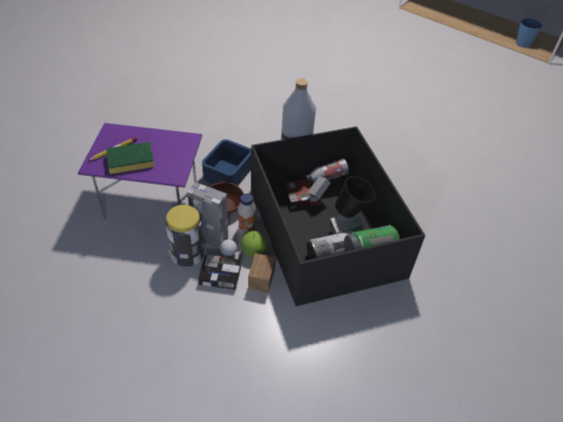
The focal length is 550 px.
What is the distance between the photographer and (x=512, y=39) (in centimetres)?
217.5

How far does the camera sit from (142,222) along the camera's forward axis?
1.475m

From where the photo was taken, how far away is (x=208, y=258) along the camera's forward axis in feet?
4.501

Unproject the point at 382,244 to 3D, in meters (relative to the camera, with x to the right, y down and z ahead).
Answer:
(0.225, 0.076, 1.243)

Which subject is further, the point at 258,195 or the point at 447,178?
the point at 447,178

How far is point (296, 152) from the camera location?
1512 mm

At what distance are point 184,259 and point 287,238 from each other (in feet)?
0.895

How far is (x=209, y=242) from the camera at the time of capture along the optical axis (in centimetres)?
142.5

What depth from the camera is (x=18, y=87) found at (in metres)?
1.846

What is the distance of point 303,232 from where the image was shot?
4.837ft

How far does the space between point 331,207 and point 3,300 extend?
0.859m

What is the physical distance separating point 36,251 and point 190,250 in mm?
408

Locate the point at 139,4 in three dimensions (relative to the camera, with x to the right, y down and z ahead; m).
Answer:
(-0.578, -0.840, 2.246)

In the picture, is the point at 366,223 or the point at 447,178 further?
the point at 447,178

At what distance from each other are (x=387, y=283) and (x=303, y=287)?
23.7 cm

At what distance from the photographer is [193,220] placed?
4.247 ft

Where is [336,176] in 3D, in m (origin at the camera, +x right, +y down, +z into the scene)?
(0.152, -0.096, 1.543)

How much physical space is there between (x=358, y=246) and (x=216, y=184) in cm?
44.8

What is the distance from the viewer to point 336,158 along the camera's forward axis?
1.581 metres

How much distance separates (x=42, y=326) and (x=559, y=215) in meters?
1.375
